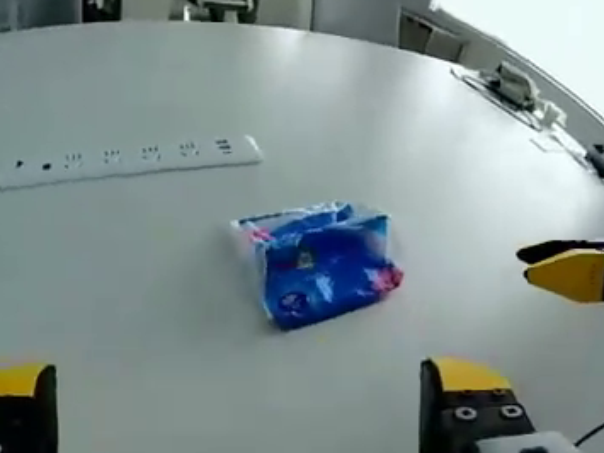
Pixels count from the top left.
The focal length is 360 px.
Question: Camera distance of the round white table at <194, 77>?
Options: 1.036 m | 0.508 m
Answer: 0.508 m

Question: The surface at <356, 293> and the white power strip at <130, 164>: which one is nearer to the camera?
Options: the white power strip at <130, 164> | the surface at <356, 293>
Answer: the surface at <356, 293>

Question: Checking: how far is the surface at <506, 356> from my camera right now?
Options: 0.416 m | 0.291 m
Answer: 0.291 m

